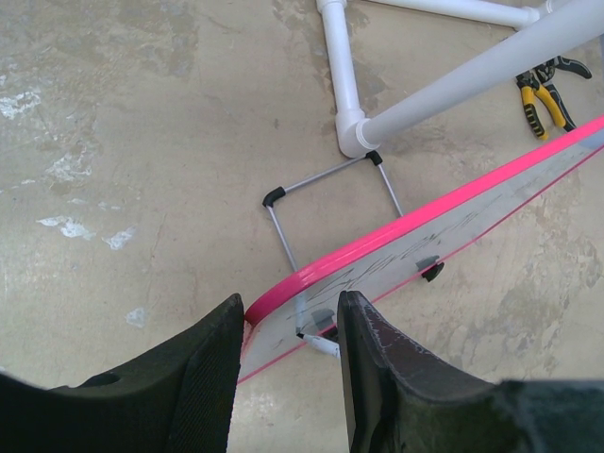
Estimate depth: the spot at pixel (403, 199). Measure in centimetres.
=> About 48.9 cm.
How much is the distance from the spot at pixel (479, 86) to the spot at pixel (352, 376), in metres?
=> About 0.249 m.
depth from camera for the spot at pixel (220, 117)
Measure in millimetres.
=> About 410 mm.
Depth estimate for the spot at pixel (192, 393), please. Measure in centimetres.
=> About 8.2 cm.
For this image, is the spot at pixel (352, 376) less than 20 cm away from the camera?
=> Yep.
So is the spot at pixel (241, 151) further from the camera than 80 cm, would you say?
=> Nope.
